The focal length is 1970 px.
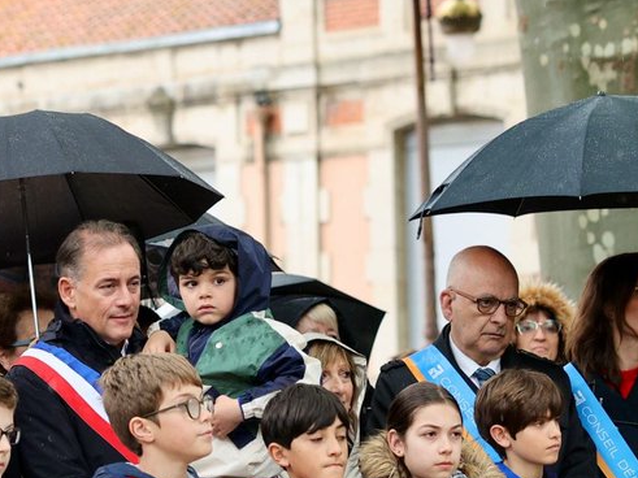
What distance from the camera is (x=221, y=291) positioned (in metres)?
6.15

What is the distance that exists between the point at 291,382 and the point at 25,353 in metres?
0.81

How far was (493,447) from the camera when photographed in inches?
248

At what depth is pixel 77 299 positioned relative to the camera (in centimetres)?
580

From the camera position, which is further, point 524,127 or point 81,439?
point 524,127

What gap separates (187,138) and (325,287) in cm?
1468

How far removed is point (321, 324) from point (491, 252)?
157cm

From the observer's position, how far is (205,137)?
24194mm

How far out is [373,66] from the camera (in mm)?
22965

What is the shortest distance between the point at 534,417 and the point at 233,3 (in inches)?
774

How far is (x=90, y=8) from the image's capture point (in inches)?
1087

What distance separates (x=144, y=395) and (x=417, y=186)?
59.3 ft

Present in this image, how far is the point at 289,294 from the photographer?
30.2 ft

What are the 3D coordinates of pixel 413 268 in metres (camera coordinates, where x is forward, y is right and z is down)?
(22.80, 1.09, 0.34)

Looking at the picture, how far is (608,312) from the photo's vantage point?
7.00 m

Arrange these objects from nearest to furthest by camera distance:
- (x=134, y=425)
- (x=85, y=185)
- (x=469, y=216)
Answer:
(x=134, y=425) → (x=85, y=185) → (x=469, y=216)

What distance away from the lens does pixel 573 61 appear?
9.84 metres

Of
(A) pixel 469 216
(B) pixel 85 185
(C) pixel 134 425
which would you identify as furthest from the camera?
(A) pixel 469 216

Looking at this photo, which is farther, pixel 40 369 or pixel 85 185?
pixel 85 185

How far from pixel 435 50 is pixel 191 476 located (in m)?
17.0

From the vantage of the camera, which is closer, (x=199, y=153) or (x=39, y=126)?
(x=39, y=126)

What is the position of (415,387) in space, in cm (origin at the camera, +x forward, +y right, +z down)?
(589, 29, 44)

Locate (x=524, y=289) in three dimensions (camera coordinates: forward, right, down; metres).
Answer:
(7.20, 0.74, 0.18)
